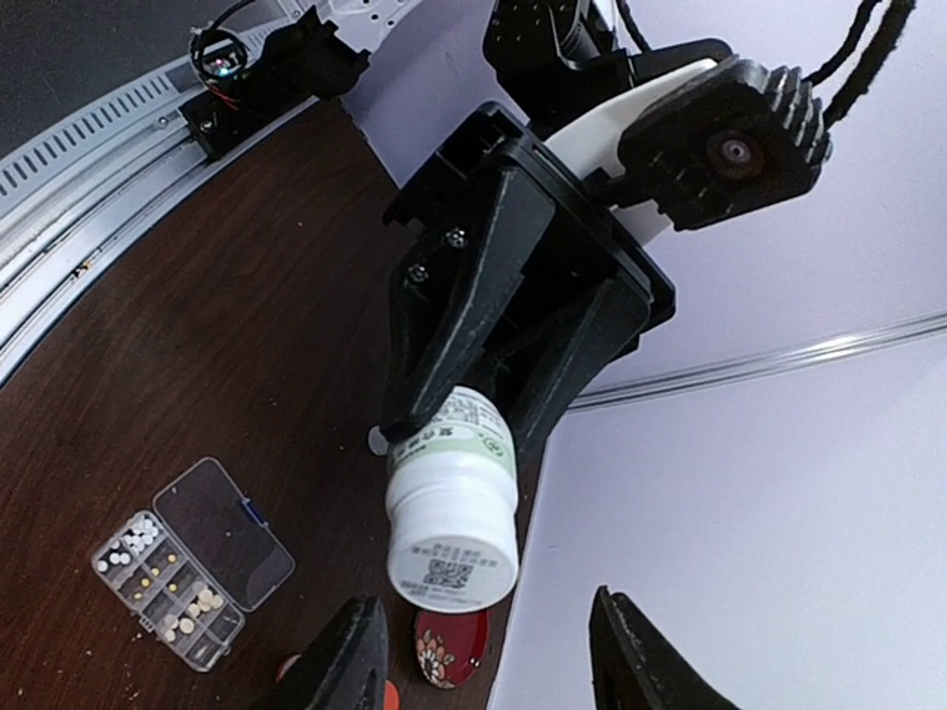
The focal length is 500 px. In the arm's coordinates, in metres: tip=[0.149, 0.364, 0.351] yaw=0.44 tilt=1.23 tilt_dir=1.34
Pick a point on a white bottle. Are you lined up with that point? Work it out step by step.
White bottle: at (452, 499)
Where the gripper would land if it went straight down: (472, 618)
Offset right in the picture: about -0.013 m
Offset up in the picture: about 0.025 m
Picture right, in the arm's axes = (cos(yaw), sin(yaw)) = (cos(0.44), sin(0.44)) = (0.905, 0.426)
Picture up, in the arm's axes = (-sin(yaw), cos(yaw)) = (-0.426, 0.905)
Move = offset right * picture right + offset up * picture up = -0.013 * (0.905, 0.426) + 0.025 * (-0.426, 0.905) = (-0.022, 0.017) m
Target = tip + move = (0.149, 0.364) + (-0.022, 0.017) = (0.127, 0.381) m
Distance to move = sqrt((-0.022)^2 + 0.017^2) = 0.028 m
Lined up (within 0.02 m)? 0.028 >= 0.02, so no
